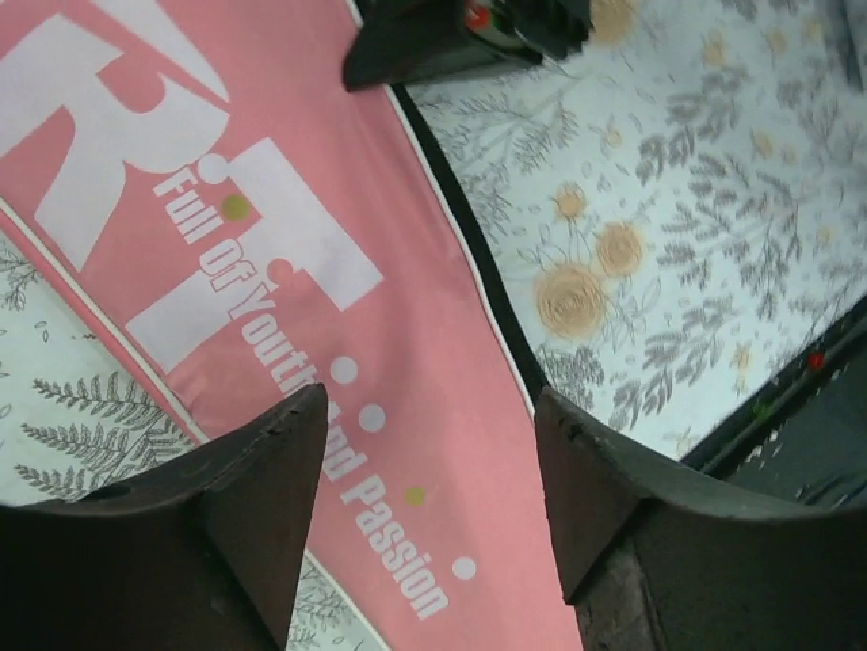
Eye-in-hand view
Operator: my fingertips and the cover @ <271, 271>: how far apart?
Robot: Around 119 mm
